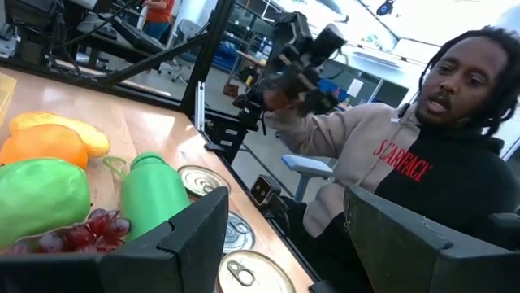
> Taking the bottle as the starting point, is the orange at (45, 141) up or down in the frame?
up
> Looking at the picture, would you say the bottle is left or right of the orange at (45, 141)?
right
> Along the gripper's pointing axis, does a displacement of 23 cm bring the fingertips beyond the plane level with the bottle?
yes
> Will moving the gripper forward by 20 cm overshoot the orange at (45, 141) at the fingertips?
yes
